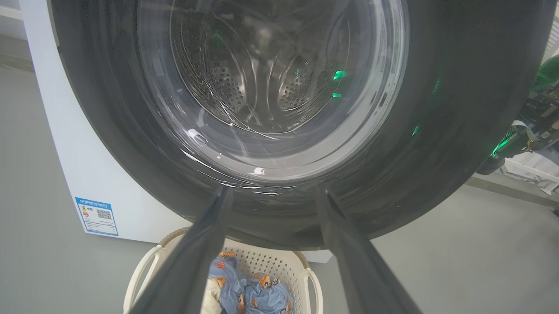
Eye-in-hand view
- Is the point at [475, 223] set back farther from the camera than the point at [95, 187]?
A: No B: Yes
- B
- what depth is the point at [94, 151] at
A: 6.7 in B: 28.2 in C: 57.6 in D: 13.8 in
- D
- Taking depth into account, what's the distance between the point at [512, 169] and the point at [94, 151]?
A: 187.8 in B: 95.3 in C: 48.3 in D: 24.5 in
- B
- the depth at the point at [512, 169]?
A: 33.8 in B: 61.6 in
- B
